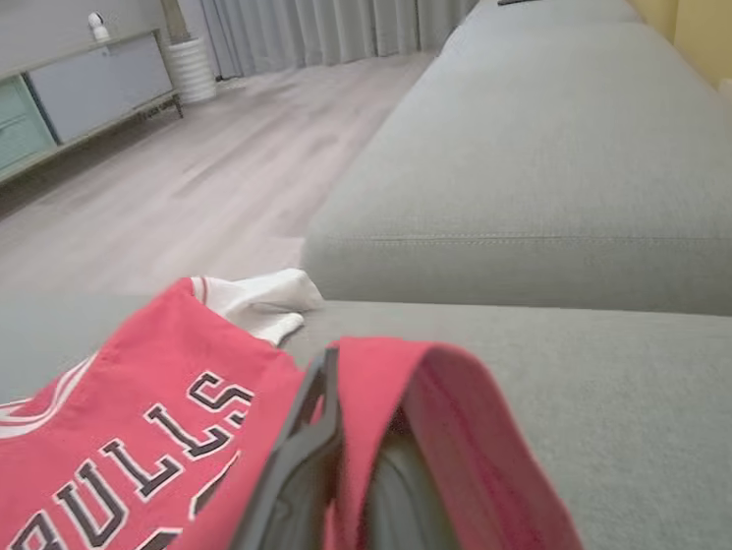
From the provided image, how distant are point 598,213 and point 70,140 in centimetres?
243.5

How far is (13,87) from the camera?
1.992 meters

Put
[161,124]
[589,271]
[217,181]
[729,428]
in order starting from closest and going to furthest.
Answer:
[729,428] < [589,271] < [217,181] < [161,124]

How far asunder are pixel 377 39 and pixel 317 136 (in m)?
1.727

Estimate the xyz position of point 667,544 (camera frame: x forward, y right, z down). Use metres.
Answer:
(0.190, 0.123, 0.109)

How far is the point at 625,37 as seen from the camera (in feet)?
3.605

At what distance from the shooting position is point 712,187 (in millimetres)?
505

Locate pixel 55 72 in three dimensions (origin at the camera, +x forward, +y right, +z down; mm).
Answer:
(2166, -1390, -908)

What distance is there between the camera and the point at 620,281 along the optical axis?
489 millimetres

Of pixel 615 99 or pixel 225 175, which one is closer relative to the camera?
pixel 615 99

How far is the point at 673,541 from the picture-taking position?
191mm

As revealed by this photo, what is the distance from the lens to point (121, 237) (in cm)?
158.1

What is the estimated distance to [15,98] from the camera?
6.558 feet

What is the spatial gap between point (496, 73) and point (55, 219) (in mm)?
1715

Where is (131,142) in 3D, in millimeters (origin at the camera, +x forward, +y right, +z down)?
(2689, -1300, -733)

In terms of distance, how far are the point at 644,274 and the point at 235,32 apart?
3.955 meters

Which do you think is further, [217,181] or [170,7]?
[170,7]

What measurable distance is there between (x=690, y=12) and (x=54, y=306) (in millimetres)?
1338

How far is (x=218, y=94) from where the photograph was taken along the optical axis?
11.178 ft

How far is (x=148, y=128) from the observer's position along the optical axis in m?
2.913

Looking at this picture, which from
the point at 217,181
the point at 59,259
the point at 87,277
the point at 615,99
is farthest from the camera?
the point at 217,181

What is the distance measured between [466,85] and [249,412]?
828 mm

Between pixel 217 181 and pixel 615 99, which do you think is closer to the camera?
pixel 615 99
